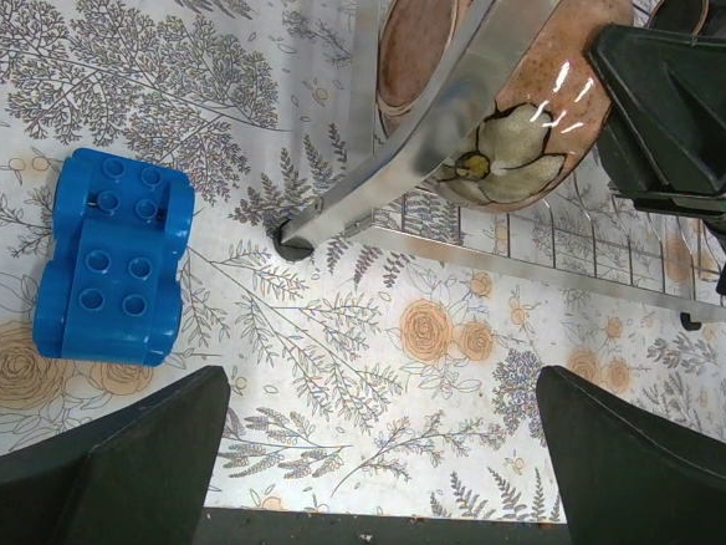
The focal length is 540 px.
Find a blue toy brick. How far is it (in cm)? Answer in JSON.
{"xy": [110, 291], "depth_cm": 22.0}
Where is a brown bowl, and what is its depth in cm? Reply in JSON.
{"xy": [516, 156], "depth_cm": 22.2}
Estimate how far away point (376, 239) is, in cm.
32.7
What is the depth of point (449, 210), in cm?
36.4
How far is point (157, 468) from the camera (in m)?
0.10
